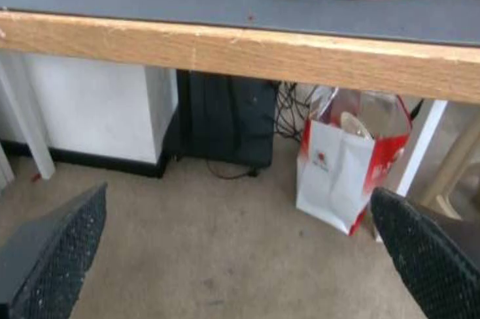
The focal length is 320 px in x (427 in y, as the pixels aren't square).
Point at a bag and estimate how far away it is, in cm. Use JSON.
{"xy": [367, 115], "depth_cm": 94.5}
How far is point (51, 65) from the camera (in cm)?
101.1
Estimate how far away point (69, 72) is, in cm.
101.0
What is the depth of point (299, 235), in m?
0.960
